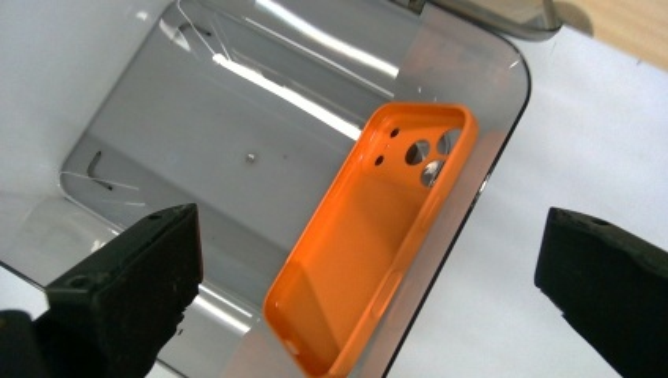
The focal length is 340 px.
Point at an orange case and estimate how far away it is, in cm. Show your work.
Location: (386, 196)
Edge pixels: (295, 357), (436, 104)
Size in pixels = sqrt((436 - 295)**2 + (357 - 104)**2) = 290 px
True size ~ 15.5 cm
Depth = focal length * true size / size in pixels = 340 * 15.5 / 290 = 18.2 cm
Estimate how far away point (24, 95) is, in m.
0.240
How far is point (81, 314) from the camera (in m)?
0.054
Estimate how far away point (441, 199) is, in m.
0.160
